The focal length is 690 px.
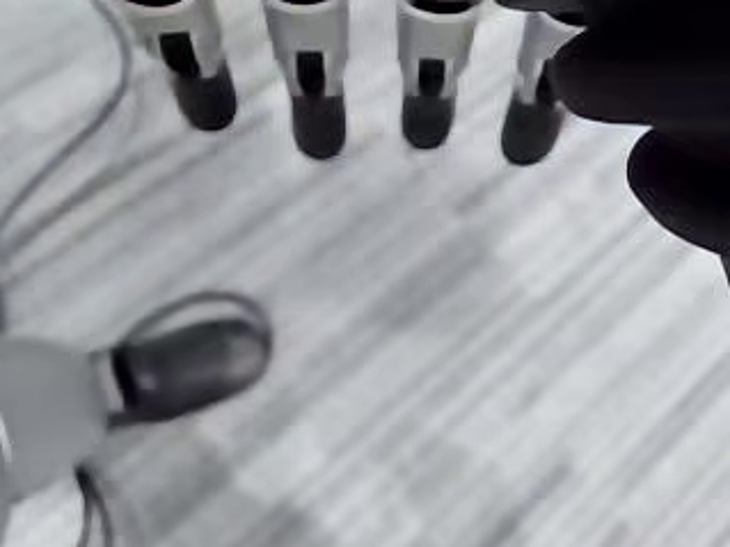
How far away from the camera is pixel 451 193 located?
25.67 inches

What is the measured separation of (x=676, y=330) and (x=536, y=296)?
5.58 inches

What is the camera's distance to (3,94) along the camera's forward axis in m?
0.606

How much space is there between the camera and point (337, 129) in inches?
7.75

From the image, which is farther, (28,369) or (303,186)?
(303,186)

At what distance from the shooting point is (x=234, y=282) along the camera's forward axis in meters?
0.600

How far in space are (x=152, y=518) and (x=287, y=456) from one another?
0.113 m

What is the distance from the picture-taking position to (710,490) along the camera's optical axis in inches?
24.31

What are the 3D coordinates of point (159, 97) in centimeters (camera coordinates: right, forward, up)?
(-18.7, 63.0, 16.0)

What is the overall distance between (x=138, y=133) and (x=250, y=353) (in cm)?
22.3

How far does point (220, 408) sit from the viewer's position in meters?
0.574

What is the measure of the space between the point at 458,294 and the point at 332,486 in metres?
0.200

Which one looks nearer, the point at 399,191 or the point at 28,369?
the point at 28,369

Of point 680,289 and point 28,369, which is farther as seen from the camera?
point 680,289

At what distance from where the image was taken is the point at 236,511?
1.827 ft

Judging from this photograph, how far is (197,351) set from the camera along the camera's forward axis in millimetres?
558

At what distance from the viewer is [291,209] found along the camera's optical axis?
24.56 inches

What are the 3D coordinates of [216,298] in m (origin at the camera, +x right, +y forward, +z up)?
(-0.127, 0.594, -0.022)

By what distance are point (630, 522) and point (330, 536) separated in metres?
0.261

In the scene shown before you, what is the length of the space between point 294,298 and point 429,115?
43.4 centimetres

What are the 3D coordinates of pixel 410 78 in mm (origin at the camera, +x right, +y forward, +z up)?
(11, 167, 47)
